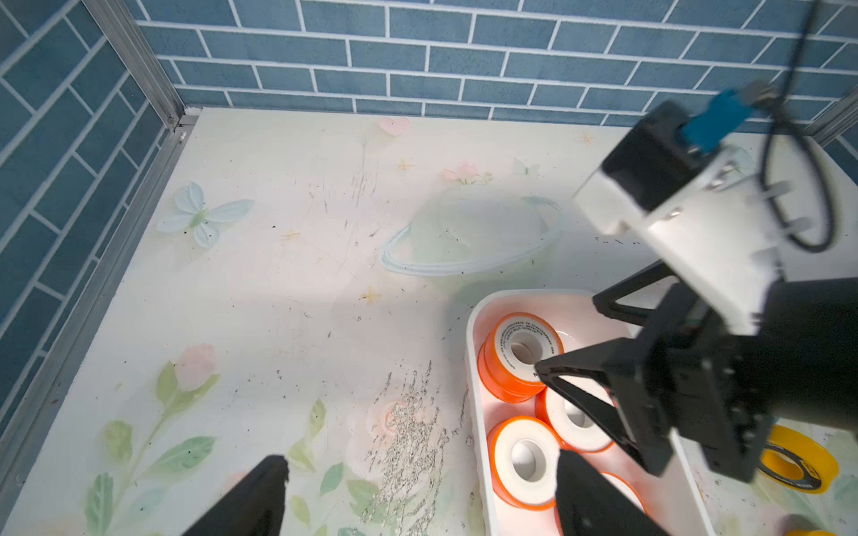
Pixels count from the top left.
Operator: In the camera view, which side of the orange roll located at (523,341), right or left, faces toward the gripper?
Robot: Left.
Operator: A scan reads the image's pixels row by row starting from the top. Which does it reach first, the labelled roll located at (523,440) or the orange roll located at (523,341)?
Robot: The orange roll.
